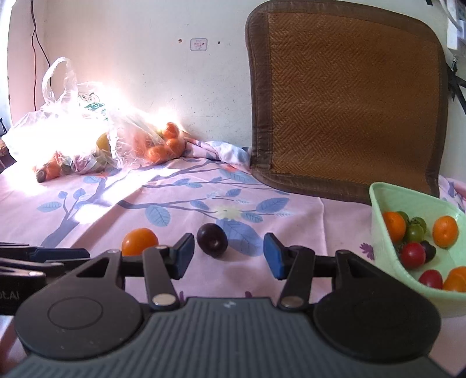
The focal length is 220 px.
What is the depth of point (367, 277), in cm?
6.6
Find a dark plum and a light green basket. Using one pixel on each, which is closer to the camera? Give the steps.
Dark plum: pixel (212, 240), depth: about 17.6 cm
Light green basket: pixel (392, 263), depth: about 11.0 cm
Depths: 11.0 < 17.6
Closer: light green basket
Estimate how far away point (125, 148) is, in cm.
31.0
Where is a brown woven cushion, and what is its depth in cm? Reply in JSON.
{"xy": [347, 116], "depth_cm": 30.2}
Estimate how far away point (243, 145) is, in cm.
40.4
